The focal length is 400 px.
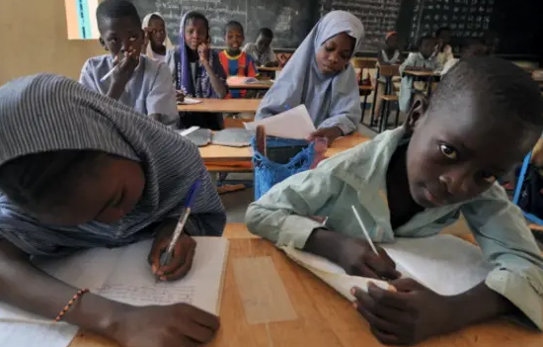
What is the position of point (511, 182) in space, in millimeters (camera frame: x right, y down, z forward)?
(2035, 75, 3439)

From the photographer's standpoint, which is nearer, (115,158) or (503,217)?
(115,158)

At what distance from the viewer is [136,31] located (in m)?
2.05

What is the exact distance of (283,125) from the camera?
1694 mm

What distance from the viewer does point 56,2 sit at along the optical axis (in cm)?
301

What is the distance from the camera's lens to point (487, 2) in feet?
19.7

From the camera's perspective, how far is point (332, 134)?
1855 mm

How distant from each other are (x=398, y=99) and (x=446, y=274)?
4974 millimetres

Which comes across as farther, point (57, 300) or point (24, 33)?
point (24, 33)

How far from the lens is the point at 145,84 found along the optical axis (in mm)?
2112

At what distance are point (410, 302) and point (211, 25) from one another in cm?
557

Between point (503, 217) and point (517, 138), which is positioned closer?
point (517, 138)

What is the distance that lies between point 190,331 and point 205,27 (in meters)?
2.97

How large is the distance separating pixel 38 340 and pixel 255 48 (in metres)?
5.15

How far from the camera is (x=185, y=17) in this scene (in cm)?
314

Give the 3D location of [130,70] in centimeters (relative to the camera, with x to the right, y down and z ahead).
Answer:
(-71, -52, 199)

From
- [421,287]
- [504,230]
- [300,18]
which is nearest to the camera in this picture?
[421,287]

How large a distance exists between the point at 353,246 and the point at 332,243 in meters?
0.05

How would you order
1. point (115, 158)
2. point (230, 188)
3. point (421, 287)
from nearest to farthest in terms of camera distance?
point (115, 158) < point (421, 287) < point (230, 188)

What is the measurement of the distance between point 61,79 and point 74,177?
0.14 m

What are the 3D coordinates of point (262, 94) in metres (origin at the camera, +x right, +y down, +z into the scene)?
(-0.10, -0.80, 4.03)

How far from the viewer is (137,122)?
0.65 meters

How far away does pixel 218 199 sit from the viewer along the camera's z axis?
949 mm
